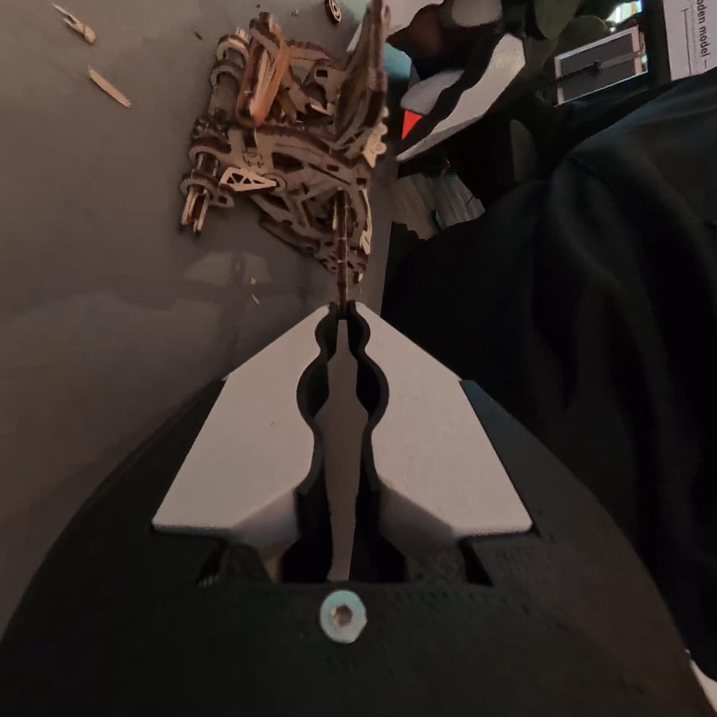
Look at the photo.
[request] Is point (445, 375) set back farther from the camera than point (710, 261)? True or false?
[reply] False
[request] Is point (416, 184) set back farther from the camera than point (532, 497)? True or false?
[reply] True
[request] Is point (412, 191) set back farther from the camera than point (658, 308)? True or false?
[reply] True
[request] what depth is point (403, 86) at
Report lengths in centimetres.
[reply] 31.0 cm
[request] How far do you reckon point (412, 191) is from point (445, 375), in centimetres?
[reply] 42.9 cm
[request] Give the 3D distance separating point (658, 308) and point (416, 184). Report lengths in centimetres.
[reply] 36.5 cm
